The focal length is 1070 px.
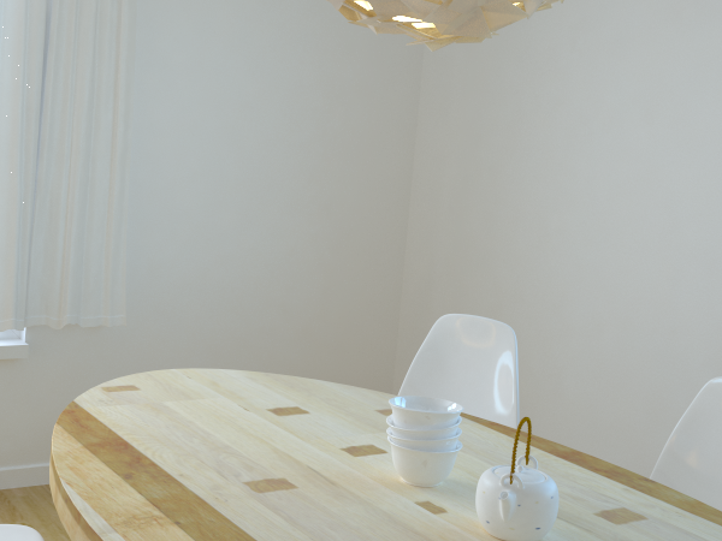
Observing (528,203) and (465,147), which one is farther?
(465,147)

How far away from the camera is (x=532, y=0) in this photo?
6.01 ft

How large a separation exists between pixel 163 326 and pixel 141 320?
10 cm

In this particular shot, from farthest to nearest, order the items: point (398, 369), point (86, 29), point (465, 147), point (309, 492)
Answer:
point (398, 369)
point (465, 147)
point (86, 29)
point (309, 492)

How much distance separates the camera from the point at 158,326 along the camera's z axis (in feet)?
13.9

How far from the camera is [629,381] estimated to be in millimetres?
3777

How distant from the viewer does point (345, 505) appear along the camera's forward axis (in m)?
2.01

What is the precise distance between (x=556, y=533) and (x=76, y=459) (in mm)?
932

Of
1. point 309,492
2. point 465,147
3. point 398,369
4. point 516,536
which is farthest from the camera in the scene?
point 398,369

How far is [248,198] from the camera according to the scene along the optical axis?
437 centimetres

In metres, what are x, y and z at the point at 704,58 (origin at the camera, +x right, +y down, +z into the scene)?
(1.14, -0.70, 3.49)

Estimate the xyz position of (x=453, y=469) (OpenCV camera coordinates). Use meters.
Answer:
(0.19, 0.42, 2.28)

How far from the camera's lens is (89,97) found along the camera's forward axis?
385 centimetres

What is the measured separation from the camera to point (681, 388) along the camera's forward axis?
3592mm

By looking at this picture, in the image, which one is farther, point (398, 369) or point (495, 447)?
point (398, 369)

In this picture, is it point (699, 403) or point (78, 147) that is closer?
point (699, 403)

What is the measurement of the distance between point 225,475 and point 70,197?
2.03 metres

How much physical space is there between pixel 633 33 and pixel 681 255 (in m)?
0.82

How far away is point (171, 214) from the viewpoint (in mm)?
4190

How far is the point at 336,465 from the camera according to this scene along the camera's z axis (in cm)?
224

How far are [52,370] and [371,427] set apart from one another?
6.19 feet

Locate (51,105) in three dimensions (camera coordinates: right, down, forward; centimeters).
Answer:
(-110, -59, 377)

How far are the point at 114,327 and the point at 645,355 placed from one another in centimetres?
198
